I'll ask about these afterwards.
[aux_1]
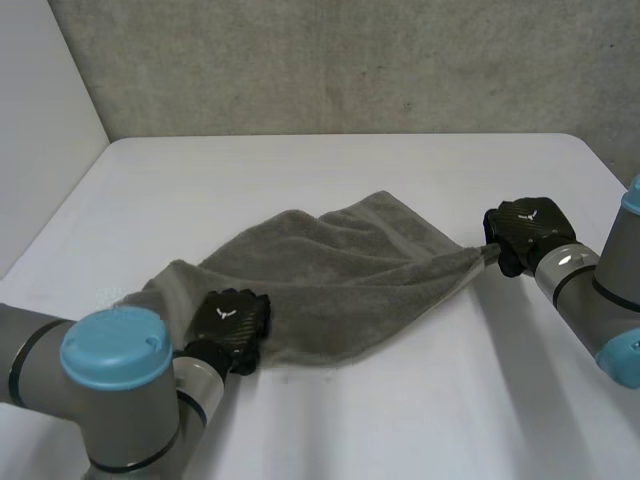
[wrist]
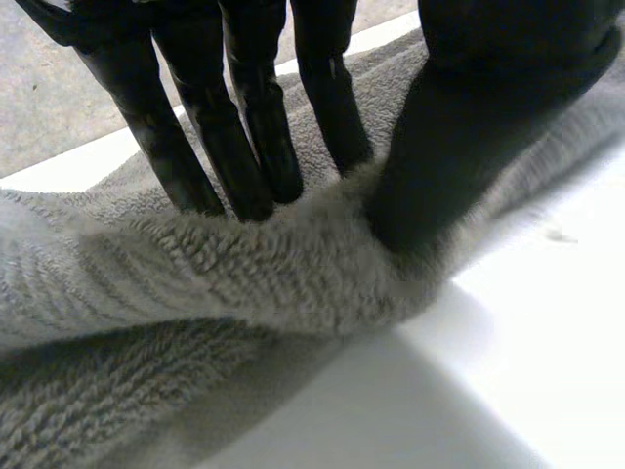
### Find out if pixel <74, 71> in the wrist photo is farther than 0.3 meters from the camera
Yes

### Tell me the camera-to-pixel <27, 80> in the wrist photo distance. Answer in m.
0.567 meters

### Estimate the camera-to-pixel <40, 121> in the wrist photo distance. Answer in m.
0.591 meters

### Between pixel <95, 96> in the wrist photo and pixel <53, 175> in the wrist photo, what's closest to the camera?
Pixel <53, 175> in the wrist photo

